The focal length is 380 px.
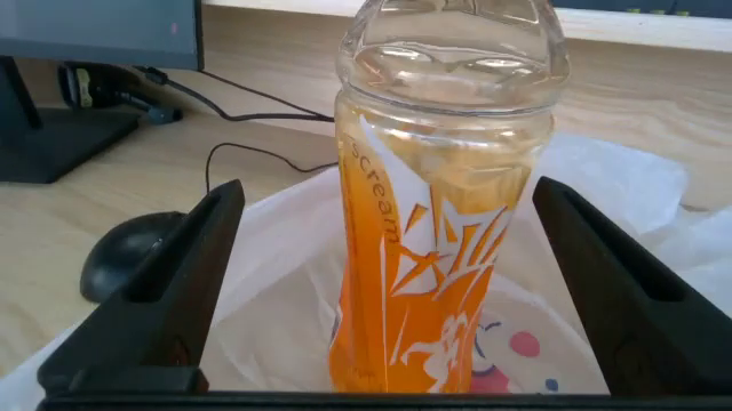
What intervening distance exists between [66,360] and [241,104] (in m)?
0.503

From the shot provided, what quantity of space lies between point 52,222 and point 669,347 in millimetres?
418

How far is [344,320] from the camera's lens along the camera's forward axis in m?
0.161

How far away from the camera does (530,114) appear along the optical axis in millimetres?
95

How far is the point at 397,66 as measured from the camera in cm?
9.4

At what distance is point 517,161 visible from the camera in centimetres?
10.1

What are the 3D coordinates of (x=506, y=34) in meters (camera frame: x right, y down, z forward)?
(0.034, -0.041, 0.090)

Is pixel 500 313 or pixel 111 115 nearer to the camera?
pixel 500 313

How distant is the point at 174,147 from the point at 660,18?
47.2cm

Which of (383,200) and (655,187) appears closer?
(383,200)

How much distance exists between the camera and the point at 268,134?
1.628ft

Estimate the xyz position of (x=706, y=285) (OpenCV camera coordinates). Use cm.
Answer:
(14.2, 3.3, 15.6)

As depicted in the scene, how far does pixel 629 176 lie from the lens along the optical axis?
0.536 feet

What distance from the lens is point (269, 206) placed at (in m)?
0.191

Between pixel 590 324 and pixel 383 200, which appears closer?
pixel 590 324

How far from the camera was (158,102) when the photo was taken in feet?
1.709

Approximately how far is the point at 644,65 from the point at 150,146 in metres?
0.529

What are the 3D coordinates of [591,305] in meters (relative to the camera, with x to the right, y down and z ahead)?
(0.054, 0.024, 0.089)

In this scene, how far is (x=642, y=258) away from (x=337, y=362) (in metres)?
0.129

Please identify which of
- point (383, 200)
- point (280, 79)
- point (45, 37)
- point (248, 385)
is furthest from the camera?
point (280, 79)

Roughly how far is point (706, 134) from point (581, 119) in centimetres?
10.9

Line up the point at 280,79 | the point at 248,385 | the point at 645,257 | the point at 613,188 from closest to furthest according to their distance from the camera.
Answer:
1. the point at 645,257
2. the point at 613,188
3. the point at 248,385
4. the point at 280,79

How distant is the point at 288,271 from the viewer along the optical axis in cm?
22.1
